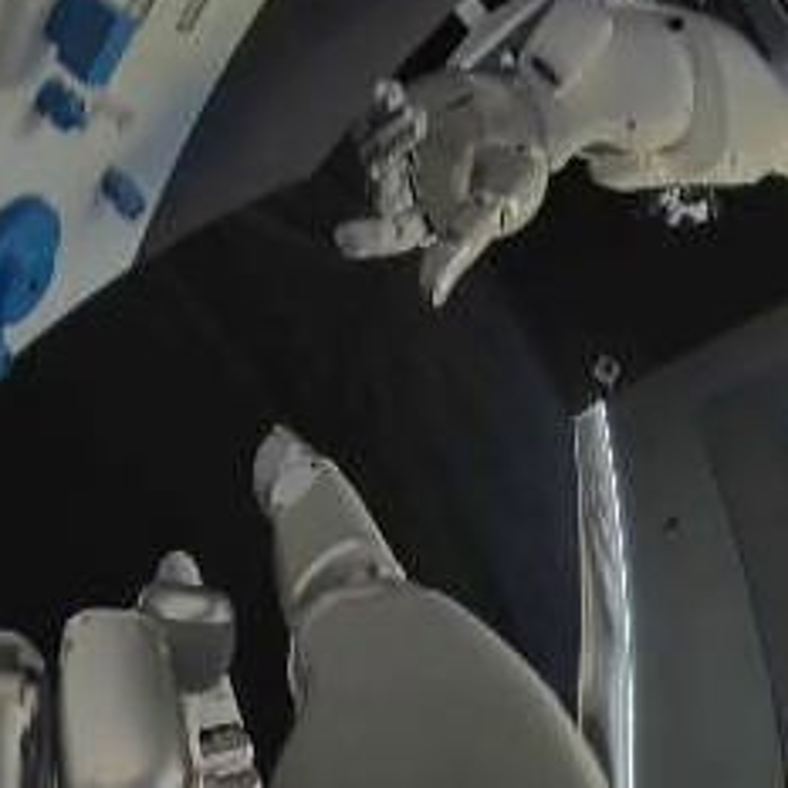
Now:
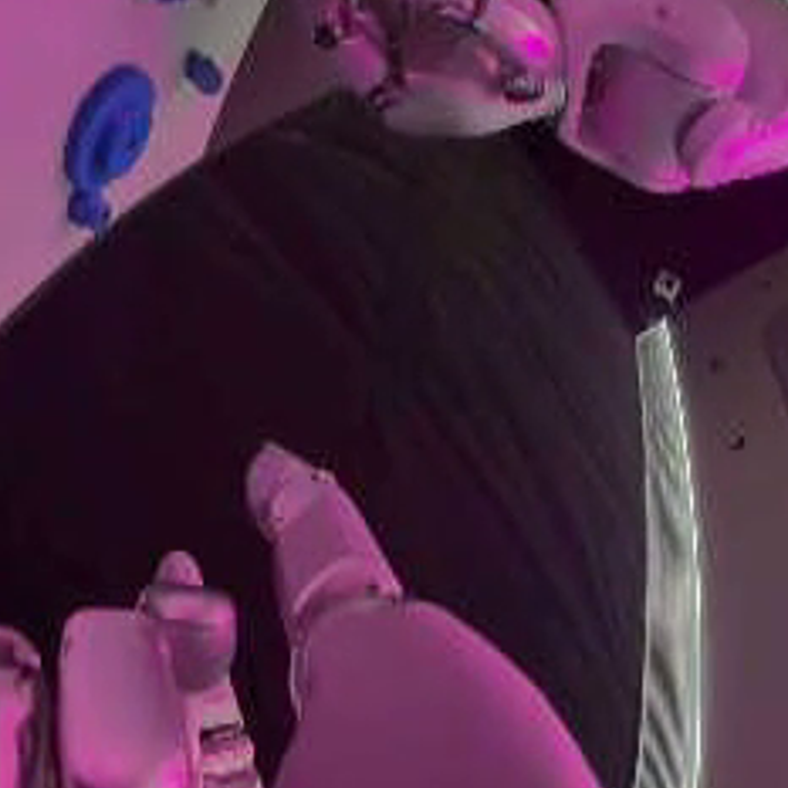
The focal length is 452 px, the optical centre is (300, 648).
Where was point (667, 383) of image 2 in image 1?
[603, 466]
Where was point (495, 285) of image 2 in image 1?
[438, 371]
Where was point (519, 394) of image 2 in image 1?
[456, 482]
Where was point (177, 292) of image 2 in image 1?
[111, 378]
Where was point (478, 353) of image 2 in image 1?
[417, 443]
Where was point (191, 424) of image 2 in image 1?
[117, 523]
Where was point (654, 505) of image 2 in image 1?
[588, 583]
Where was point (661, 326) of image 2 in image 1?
[598, 408]
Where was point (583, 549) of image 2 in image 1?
[516, 635]
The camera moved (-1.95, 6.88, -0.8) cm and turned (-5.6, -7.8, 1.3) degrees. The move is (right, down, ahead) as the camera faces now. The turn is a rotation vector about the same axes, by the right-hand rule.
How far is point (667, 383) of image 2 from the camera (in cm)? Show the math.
Same point in image 1: (603, 466)
Lens distortion: too large to triangulate
Estimated depth ≈ 162.0 cm
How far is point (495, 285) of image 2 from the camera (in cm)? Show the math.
Same point in image 1: (438, 371)
Lens distortion: too large to triangulate
Estimated depth ≈ 111.3 cm
